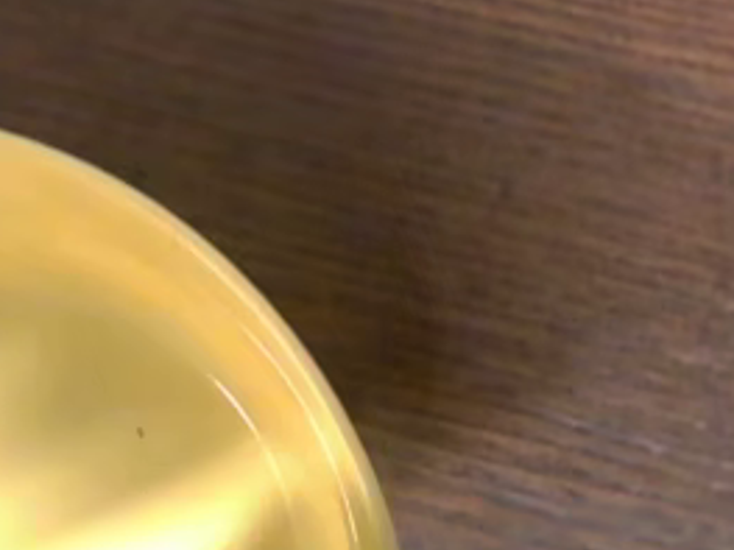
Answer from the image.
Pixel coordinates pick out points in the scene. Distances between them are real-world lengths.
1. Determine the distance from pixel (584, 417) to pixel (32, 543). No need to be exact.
8 centimetres
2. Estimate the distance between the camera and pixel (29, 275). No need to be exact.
13 centimetres
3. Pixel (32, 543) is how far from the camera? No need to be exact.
13 centimetres
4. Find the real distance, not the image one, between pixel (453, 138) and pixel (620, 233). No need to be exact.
3 centimetres
